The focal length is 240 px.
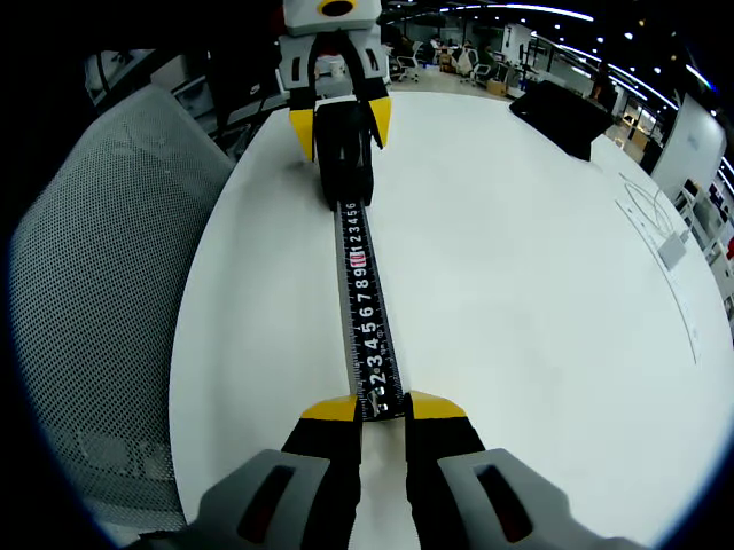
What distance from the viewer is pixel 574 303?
0.15m

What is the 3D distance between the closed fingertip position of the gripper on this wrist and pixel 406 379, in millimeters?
15

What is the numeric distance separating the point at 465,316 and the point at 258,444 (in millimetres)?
154

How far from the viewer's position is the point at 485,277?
166 mm

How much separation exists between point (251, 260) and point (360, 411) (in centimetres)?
14.8

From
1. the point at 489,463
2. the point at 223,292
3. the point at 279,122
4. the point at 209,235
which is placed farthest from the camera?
the point at 279,122

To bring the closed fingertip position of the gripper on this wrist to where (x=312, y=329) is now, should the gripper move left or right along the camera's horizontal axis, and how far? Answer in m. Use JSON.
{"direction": "left", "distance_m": 0.045}

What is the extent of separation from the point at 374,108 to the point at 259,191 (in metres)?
0.15

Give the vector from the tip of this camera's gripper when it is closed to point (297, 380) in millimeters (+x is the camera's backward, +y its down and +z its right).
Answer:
(-6, -2, -51)

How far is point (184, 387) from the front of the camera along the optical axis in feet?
0.41

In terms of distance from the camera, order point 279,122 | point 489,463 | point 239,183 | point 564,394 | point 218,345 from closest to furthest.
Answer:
point 489,463
point 564,394
point 218,345
point 239,183
point 279,122

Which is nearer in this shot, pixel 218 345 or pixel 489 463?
pixel 489 463

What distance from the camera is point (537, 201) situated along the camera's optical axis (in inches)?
8.54

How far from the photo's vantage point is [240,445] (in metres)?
0.11

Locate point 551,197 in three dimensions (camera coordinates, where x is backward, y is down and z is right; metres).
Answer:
(-0.222, -0.100, 0.207)

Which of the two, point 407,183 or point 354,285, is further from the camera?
point 407,183

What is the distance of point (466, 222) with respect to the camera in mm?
196

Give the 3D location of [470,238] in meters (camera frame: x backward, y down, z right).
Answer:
(-0.186, -0.035, 0.077)

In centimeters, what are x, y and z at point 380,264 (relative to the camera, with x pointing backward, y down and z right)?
(-17.5, -1.3, 0.3)

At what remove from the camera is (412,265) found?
0.570ft

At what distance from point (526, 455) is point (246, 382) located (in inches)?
7.16

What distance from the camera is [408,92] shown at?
44.9 cm

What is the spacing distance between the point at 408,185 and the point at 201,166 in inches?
10.83

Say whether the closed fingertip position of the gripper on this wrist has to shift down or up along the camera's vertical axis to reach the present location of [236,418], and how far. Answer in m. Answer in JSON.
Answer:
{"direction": "down", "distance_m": 0.024}

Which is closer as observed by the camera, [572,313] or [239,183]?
[572,313]

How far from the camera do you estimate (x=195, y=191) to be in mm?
229

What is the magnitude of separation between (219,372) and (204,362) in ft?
0.06
